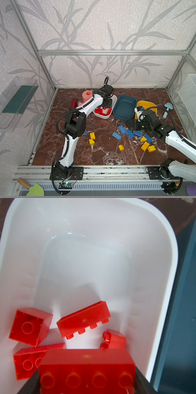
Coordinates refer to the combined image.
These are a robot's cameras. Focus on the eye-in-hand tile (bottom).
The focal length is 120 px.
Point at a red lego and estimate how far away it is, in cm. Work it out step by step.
Position in the image: (86, 380)
Edge pixels: (39, 380), (134, 380)
Span in the image = 134 - 39 = 95 px
True span ≈ 5.9 cm
Distance = focal length * true span / span in the image = 120 * 5.9 / 95 = 7.5 cm
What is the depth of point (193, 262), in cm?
17.3
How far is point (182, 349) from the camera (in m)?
0.18
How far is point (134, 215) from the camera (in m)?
0.12
